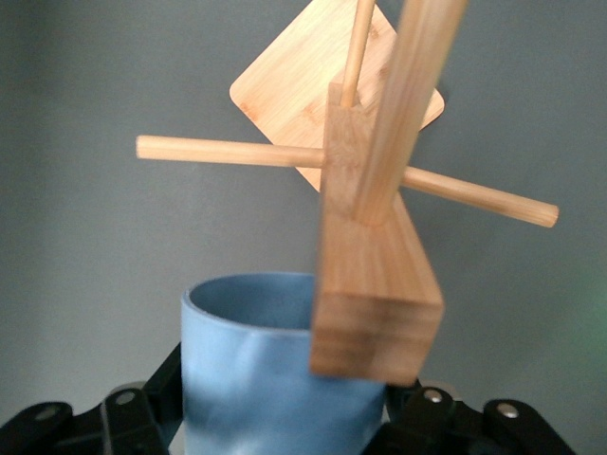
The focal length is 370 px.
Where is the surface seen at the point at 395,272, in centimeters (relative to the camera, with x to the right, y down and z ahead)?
(2.1, 1.0, 8.5)

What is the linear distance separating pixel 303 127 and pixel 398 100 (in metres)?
0.329

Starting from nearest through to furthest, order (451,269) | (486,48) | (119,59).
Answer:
(486,48), (119,59), (451,269)

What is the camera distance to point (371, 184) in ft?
0.308

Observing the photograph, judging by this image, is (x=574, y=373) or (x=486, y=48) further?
(x=574, y=373)

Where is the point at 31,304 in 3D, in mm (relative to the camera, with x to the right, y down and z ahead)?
(-415, 115, 549)

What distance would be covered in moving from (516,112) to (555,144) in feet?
0.194

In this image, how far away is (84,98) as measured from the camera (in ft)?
1.322

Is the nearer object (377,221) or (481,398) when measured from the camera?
(377,221)

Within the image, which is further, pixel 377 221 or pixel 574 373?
pixel 574 373

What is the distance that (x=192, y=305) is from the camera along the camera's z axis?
11.6 cm

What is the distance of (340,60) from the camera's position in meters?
0.364

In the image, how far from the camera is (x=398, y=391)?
12.3cm

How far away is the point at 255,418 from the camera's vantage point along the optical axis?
0.342 ft

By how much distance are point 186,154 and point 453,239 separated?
0.376 metres

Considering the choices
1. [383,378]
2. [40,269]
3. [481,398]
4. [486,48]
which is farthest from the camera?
[481,398]

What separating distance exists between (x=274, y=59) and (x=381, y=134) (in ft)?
1.057

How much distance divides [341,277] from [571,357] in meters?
0.611

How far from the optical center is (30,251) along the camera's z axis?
50.4 centimetres

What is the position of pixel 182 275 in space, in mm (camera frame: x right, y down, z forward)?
(-170, 64, 505)

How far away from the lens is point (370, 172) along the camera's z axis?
93 mm

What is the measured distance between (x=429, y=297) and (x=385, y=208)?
0.092 feet

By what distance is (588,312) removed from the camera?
19.28 inches
